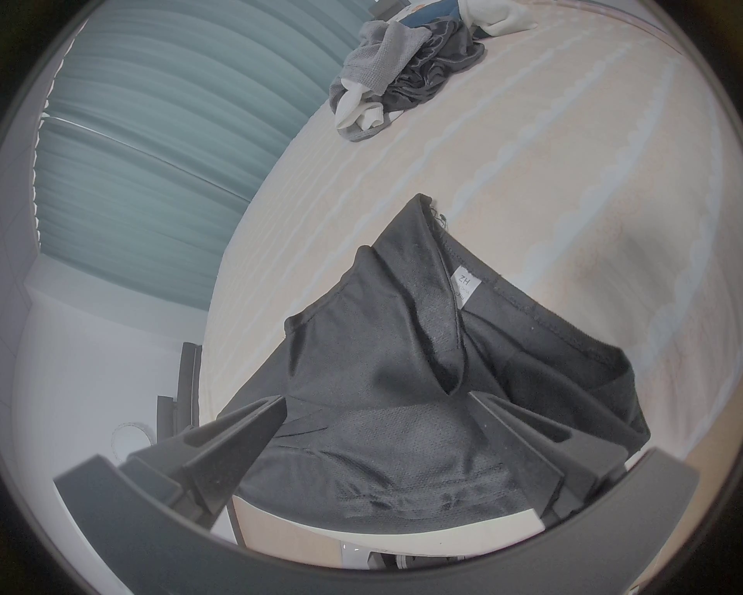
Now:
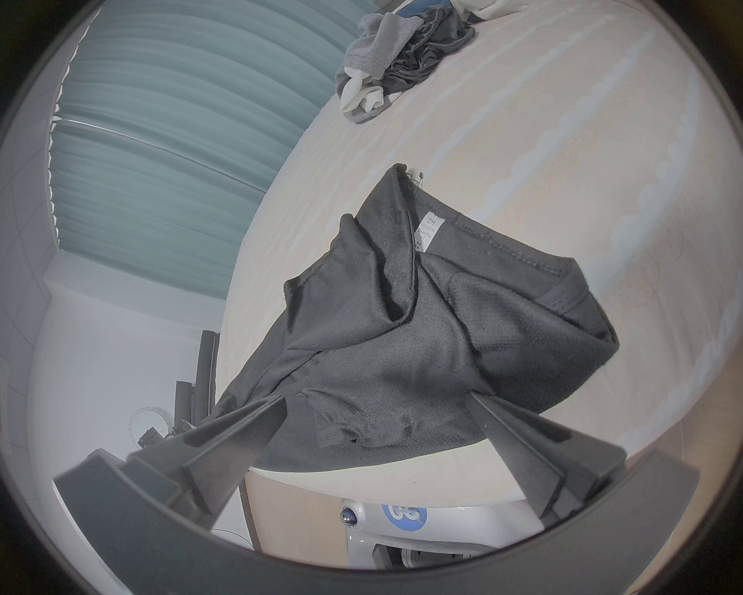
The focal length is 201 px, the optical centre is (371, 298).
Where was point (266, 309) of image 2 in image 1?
[256, 340]
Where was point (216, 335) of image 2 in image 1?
[198, 347]
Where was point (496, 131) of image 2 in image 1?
[533, 174]
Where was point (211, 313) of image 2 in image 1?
[194, 325]
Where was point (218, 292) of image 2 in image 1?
[201, 303]
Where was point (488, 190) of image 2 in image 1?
[530, 251]
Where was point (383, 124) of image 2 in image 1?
[384, 146]
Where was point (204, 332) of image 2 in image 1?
[185, 344]
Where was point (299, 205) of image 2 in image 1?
[289, 226]
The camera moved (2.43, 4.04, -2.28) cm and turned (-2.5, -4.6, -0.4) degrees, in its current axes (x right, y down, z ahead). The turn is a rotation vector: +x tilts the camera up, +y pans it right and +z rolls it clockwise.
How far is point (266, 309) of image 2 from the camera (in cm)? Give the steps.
Match in image 1: (256, 340)
Lens distortion: too large to triangulate
Depth: about 38.1 cm
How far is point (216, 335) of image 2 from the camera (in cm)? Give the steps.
Match in image 1: (198, 347)
Lens distortion: too large to triangulate
Depth: about 200.3 cm
